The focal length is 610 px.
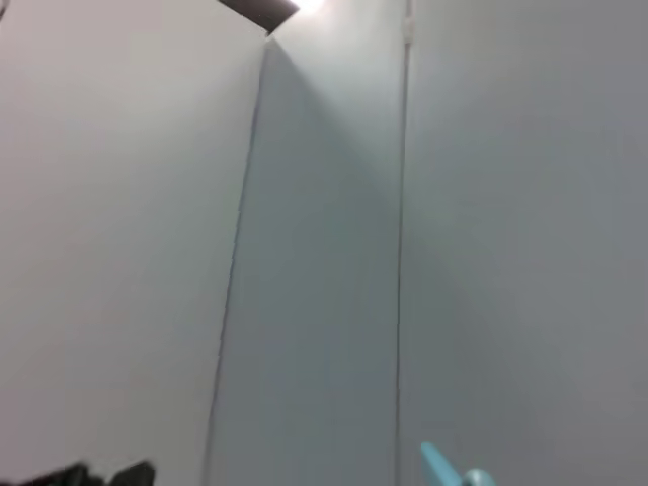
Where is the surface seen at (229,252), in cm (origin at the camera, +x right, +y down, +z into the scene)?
(-16.0, 1.3, 96.6)

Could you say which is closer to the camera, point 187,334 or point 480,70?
point 480,70

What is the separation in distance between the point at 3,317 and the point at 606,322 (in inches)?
26.48

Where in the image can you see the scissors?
(446, 470)

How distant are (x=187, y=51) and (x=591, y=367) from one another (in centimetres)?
80.0

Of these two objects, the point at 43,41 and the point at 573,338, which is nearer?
the point at 573,338

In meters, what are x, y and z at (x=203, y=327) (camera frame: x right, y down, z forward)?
(-0.190, 0.124, 0.913)

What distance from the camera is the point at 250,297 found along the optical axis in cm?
87.7

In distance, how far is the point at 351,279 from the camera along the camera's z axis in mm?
713

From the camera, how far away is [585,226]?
0.504 metres

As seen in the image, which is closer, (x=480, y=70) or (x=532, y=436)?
(x=532, y=436)

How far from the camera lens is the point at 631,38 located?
520 mm

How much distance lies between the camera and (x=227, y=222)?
97.8 cm

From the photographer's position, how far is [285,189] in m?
0.886

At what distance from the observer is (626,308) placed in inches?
18.08

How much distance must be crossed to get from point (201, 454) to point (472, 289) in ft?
1.621

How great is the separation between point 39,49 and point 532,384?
76.8cm

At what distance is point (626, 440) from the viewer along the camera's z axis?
1.416 ft
